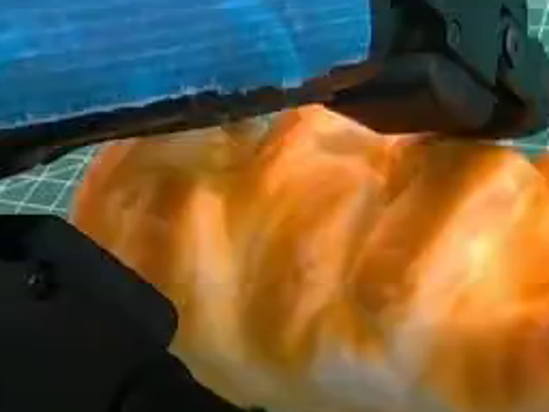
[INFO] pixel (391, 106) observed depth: 11.8 centimetres.
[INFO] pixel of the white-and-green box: Not in the image.
